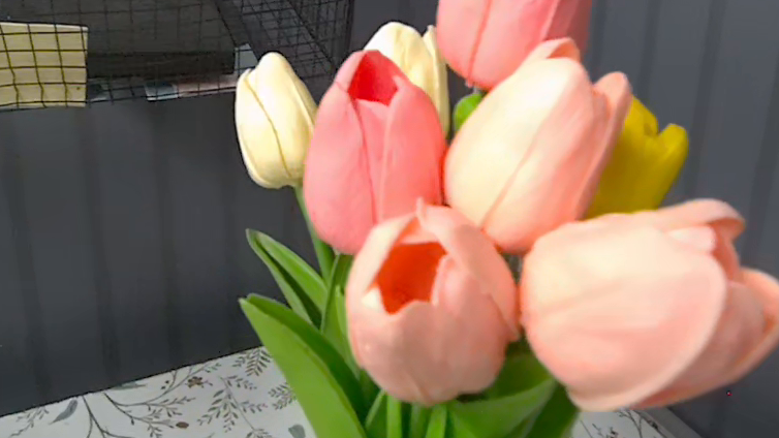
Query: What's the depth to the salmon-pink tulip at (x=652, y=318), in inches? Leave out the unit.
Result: 4.4
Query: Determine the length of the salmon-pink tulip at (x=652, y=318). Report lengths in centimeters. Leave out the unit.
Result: 4.2
